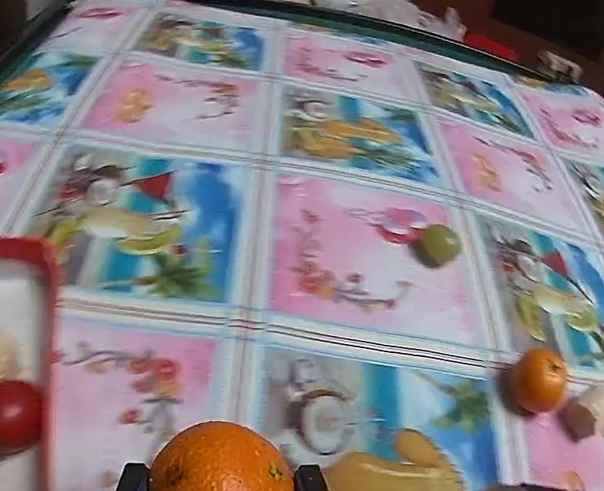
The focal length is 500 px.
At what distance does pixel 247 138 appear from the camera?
14.92 inches

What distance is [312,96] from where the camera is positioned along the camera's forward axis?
450 mm

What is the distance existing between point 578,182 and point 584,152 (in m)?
0.076

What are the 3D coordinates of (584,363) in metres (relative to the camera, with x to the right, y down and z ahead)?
(0.193, 0.068, 0.293)

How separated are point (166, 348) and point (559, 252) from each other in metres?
0.311

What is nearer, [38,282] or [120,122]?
[38,282]

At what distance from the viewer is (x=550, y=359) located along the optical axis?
0.246 m

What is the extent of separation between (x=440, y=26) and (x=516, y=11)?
0.390 m

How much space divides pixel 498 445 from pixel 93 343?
21.8cm

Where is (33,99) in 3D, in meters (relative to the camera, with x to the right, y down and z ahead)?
(-0.212, -0.131, 0.360)

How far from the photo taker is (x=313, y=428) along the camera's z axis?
22.2 centimetres

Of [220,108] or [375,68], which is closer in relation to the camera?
[220,108]

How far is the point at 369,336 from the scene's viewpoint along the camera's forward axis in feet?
0.880

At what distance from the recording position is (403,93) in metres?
0.497

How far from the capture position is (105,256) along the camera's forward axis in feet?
0.886

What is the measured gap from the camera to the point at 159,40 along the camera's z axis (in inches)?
18.86

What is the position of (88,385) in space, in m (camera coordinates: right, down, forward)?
(-0.100, 0.064, 0.213)

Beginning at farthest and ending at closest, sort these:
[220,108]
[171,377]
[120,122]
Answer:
[220,108]
[120,122]
[171,377]

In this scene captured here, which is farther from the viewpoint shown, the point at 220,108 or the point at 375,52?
the point at 375,52

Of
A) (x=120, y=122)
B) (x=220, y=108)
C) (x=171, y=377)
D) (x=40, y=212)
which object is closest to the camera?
(x=171, y=377)

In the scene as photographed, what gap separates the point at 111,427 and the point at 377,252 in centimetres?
19.1

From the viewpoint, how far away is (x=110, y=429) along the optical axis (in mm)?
200

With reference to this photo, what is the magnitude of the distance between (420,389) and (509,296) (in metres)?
0.110
